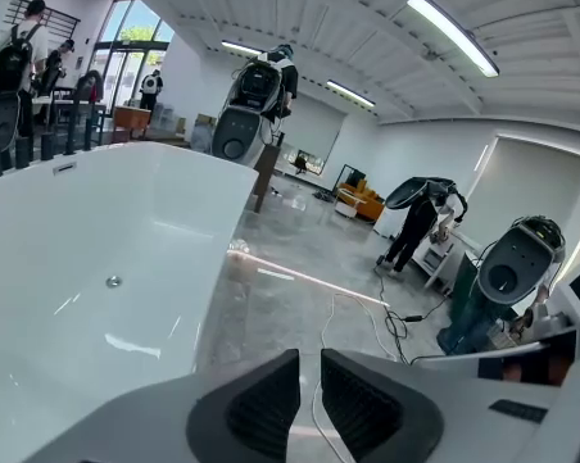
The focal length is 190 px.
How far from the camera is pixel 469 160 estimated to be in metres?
2.331

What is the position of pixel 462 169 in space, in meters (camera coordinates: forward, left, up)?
(2.426, -2.748, 1.100)

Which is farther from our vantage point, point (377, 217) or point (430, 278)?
point (377, 217)

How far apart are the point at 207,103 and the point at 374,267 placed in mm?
5671

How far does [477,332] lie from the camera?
819 mm

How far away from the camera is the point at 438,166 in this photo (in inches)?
115.41

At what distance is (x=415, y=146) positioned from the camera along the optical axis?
3.610 m

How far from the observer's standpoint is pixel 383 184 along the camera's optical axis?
4.472 metres

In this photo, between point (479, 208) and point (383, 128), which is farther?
point (383, 128)

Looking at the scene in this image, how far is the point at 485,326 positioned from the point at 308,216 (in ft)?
8.050

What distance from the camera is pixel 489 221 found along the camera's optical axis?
1.868 m

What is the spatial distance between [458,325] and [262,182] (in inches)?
86.99

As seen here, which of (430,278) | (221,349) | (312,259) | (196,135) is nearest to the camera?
(221,349)

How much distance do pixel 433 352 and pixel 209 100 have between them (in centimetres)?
652.3

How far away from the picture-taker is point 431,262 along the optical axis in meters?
2.122

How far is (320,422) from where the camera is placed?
49.7 centimetres

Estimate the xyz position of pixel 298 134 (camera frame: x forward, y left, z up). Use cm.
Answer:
(539.7, -20.1, 282.7)

